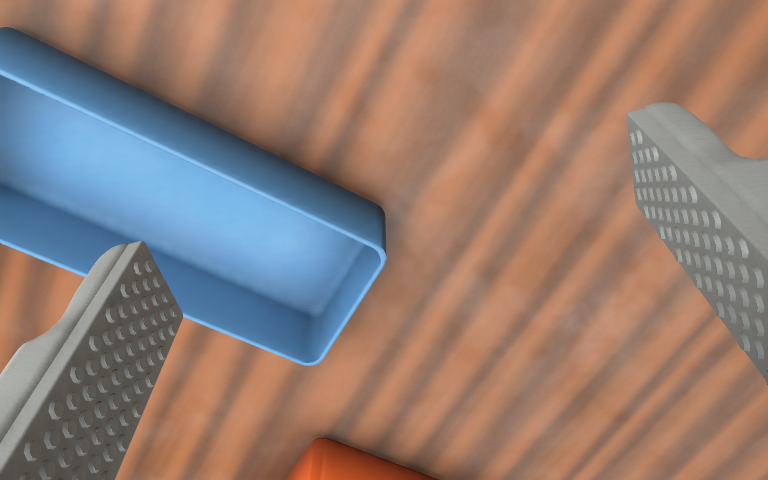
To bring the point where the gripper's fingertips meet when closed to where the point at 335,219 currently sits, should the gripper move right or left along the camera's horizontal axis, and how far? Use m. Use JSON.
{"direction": "left", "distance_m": 0.025}

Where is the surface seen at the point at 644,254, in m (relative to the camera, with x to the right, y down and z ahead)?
(0.156, 0.009, 0.402)

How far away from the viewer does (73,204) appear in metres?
0.38

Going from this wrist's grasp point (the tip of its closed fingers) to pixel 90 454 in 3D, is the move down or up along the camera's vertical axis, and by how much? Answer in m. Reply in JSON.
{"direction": "down", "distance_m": 0.039}

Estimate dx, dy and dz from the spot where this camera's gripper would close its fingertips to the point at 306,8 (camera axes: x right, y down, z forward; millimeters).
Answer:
(-39, -110, 182)

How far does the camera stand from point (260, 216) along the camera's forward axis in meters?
0.38

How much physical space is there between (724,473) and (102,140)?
0.48 metres

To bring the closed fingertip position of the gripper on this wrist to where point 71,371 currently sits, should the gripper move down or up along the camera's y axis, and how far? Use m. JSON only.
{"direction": "down", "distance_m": 0.026}

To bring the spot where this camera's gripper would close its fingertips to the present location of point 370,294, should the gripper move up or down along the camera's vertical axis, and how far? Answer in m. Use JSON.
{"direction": "down", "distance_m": 0.037}

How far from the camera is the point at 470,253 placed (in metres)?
0.40

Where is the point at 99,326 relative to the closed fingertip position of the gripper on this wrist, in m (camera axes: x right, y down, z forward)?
(-0.053, 0.020, -0.023)

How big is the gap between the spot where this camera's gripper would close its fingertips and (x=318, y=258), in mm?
255

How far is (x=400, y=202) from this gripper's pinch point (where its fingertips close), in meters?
0.24

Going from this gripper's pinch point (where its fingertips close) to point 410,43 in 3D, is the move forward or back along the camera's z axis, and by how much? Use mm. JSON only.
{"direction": "forward", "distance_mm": 191}

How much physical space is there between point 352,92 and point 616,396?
0.910 ft

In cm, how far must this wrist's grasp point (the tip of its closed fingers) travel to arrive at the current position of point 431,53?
21.6

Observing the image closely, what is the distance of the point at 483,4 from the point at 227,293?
0.696 ft

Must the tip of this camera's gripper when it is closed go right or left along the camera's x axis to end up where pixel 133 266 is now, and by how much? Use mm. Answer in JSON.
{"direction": "left", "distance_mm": 53}

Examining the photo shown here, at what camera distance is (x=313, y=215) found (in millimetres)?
331

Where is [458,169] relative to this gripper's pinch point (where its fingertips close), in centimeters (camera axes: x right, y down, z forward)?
(4.1, -3.5, 22.7)
